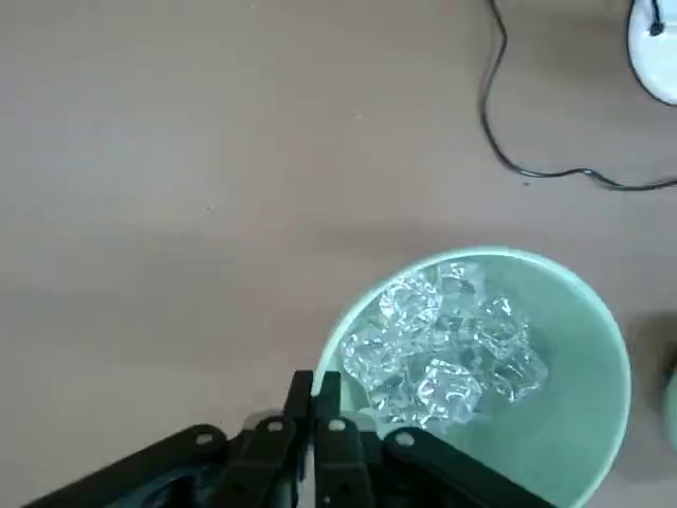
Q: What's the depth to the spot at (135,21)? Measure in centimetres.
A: 33.5 cm.
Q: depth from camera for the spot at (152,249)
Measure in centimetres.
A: 36.2 cm.
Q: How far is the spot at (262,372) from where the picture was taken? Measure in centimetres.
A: 38.7 cm.
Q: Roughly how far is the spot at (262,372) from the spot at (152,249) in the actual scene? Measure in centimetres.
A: 15.0 cm.
